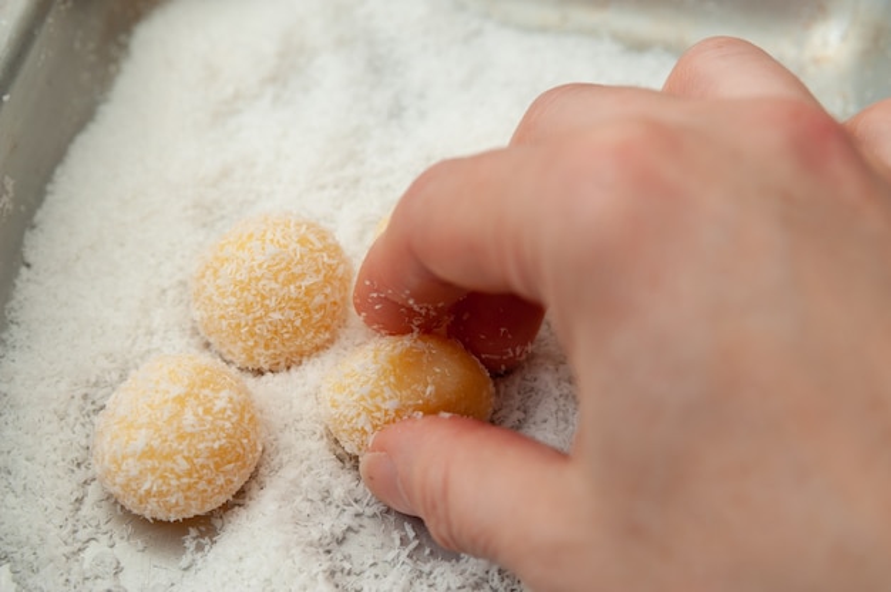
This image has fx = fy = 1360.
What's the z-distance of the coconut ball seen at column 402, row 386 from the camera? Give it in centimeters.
It's about 22.7cm away.

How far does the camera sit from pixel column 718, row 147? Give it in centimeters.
It's 17.8cm away.

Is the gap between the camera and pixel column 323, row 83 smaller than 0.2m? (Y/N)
N

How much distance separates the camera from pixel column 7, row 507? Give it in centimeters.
Close to 23.1cm.

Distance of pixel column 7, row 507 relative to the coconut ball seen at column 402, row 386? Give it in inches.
Best guess: 2.8in.

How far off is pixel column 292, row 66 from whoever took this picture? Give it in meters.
Maybe 0.301m.

